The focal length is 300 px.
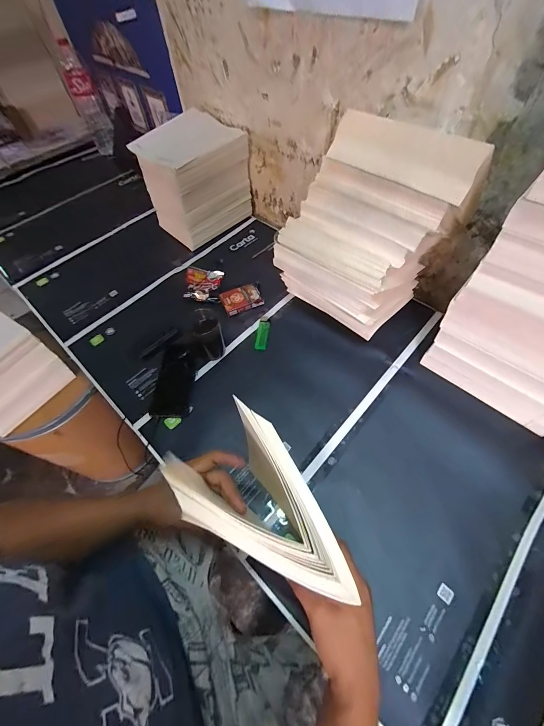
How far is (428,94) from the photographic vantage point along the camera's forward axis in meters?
0.429

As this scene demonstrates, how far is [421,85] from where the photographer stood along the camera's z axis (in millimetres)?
426

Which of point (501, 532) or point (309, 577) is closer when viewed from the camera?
point (309, 577)

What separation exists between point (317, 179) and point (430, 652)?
671 millimetres

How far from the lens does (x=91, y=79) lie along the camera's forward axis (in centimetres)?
101.6

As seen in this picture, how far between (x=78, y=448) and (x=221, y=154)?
94.2 cm

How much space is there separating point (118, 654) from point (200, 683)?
163mm

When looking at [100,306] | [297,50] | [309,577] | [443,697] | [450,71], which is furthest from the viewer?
[100,306]

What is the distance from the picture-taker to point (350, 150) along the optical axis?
437 millimetres

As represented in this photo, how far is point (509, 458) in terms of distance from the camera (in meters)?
0.486

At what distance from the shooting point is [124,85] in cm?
89.0

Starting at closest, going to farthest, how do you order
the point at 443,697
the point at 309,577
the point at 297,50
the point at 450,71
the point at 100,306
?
the point at 309,577, the point at 443,697, the point at 450,71, the point at 297,50, the point at 100,306

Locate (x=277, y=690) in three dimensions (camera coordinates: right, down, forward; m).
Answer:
(0.008, 0.425, 0.416)

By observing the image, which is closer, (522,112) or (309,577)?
(309,577)

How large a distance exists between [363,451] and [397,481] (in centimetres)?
6.6

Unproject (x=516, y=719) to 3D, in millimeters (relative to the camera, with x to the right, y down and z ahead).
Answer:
(271, 391, 349)

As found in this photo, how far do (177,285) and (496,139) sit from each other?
65.3 centimetres

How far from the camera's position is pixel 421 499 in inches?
18.62

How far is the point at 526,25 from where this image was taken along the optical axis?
1.080ft

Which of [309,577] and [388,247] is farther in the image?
[388,247]

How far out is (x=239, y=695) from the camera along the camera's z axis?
1.327 ft

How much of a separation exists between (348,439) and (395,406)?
0.109 meters

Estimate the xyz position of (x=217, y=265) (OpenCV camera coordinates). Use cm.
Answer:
(-14.0, -25.8, 77.8)
